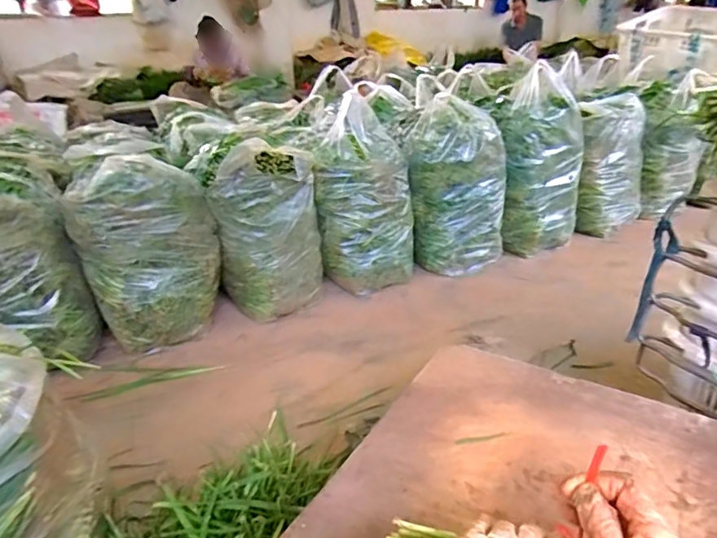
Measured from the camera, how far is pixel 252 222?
136.1 centimetres

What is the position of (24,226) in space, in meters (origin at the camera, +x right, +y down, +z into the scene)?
(-0.803, -0.103, 1.201)

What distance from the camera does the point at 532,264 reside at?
5.775ft

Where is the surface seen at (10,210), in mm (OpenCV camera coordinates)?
(-804, -135, 1155)

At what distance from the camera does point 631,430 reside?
1.898ft

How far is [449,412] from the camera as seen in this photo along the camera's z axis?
24.12 inches

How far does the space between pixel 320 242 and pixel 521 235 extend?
0.725 metres

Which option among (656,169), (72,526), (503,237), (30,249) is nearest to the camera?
(72,526)

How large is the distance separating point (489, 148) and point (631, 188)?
0.708 meters

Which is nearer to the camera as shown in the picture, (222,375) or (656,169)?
(222,375)

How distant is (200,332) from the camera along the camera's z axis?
4.644 feet

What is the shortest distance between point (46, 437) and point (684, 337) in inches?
33.87

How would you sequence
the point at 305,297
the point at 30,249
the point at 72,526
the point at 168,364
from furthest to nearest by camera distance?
the point at 305,297, the point at 168,364, the point at 30,249, the point at 72,526

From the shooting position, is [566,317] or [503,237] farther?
[503,237]

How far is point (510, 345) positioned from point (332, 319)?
0.513 m

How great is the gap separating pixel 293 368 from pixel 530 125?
1.089m

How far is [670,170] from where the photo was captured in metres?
1.892

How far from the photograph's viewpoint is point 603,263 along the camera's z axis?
1738 millimetres

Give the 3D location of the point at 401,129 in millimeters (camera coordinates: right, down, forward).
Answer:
(140, -458, 1635)

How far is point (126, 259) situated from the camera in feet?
4.112

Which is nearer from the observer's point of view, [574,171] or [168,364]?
[168,364]

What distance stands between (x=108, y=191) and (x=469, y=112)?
1.075 metres

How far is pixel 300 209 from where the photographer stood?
139.0cm
